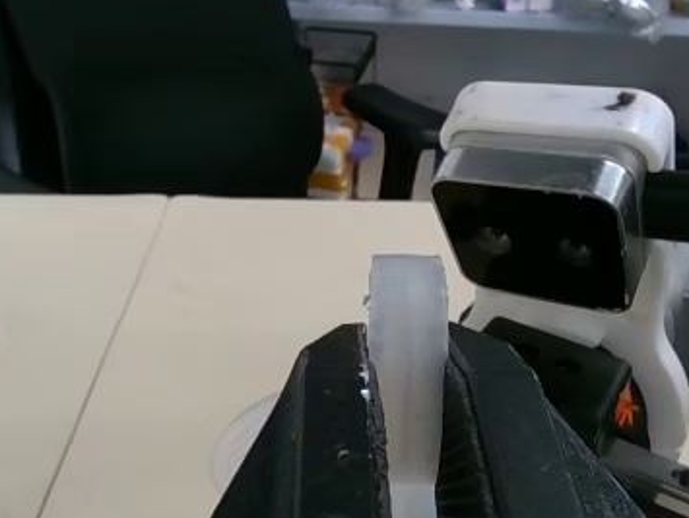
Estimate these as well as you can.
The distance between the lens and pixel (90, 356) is 45.3 cm.
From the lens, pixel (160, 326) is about 48.8 cm away.
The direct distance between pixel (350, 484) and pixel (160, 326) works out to 43.9 cm.
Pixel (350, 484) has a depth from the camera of 6.5 cm.
